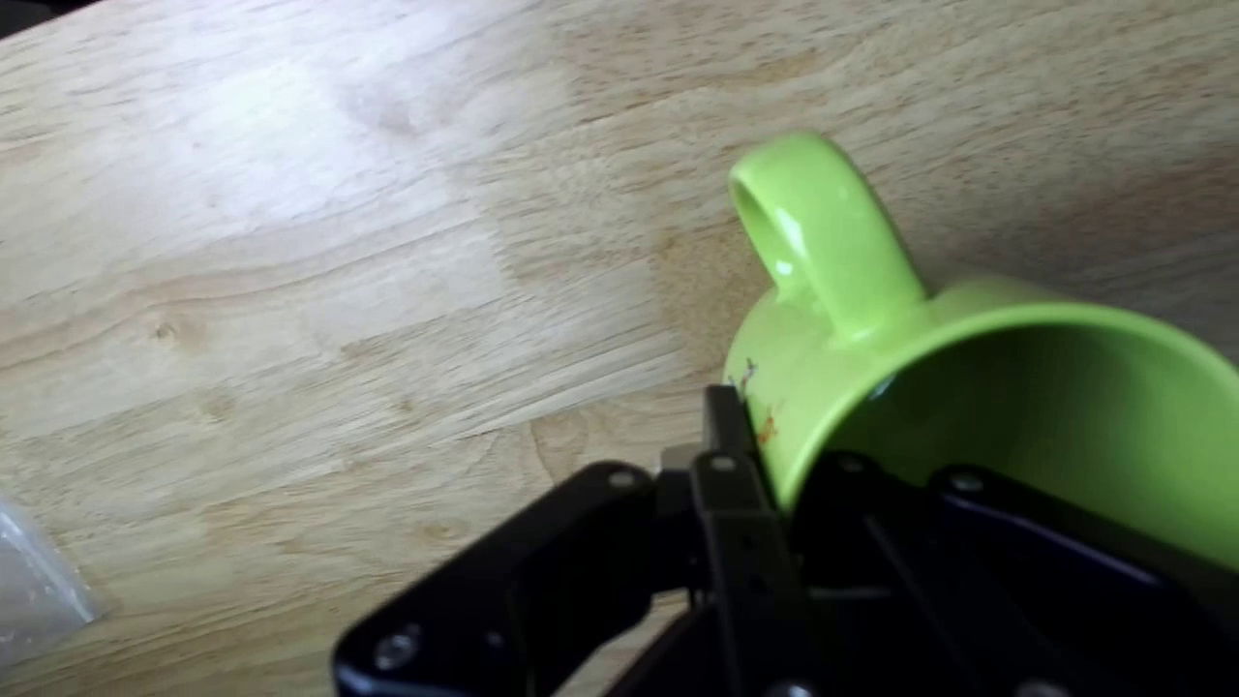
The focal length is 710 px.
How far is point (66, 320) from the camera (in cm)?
28.3
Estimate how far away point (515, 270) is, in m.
0.268
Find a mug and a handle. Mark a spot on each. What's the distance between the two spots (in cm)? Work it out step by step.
Mug: at (970, 369), depth: about 19.9 cm
Handle: at (815, 221), depth: about 12.9 cm
Offset in the image plane: about 6.9 cm
Depth offset = 19.9 - 12.9 = 7.0 cm
Total distance = sqrt(offset in the image plane^2 + depth offset^2) = sqrt(6.9^2 + 7.0^2) = 9.8 cm
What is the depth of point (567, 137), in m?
0.251
